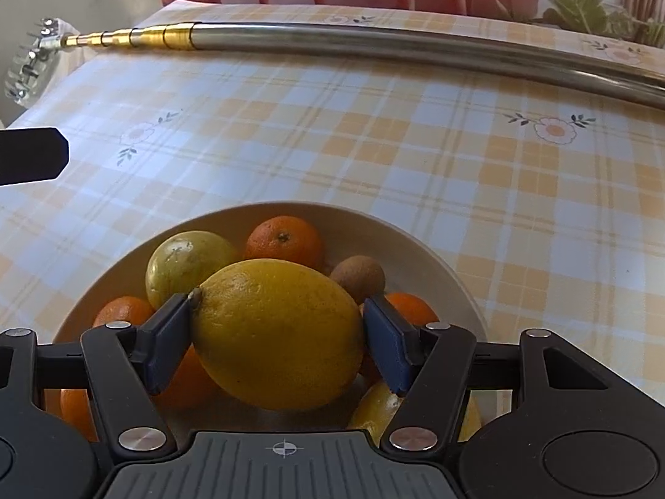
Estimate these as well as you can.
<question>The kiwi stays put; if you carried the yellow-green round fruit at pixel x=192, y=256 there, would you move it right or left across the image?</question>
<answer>Right.</answer>
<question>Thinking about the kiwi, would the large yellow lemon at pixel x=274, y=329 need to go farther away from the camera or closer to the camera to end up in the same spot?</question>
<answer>Farther.</answer>
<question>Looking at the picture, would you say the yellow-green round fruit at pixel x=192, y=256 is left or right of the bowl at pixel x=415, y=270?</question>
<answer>Left.</answer>
